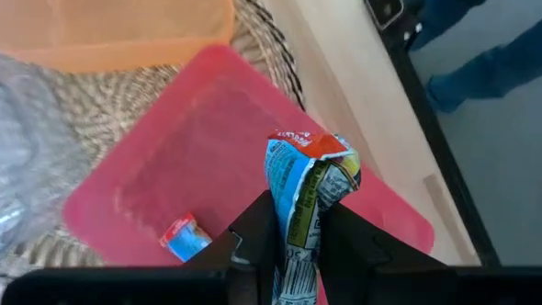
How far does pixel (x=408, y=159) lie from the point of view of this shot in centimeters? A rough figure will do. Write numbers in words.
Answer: thirty-two centimetres
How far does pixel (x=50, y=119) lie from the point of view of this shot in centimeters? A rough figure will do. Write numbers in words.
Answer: twenty-eight centimetres
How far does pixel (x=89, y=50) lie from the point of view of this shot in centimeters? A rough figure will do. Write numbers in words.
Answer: twenty-three centimetres
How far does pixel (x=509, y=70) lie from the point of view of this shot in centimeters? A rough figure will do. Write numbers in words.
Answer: seventy-nine centimetres
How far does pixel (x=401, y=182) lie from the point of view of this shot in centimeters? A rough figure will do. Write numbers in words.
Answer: thirty-two centimetres
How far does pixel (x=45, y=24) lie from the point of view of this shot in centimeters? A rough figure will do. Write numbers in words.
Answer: twenty-five centimetres
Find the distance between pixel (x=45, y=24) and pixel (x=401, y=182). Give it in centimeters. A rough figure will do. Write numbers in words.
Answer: thirty-seven centimetres
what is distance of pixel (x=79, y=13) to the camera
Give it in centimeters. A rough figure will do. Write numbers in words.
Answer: twenty-eight centimetres
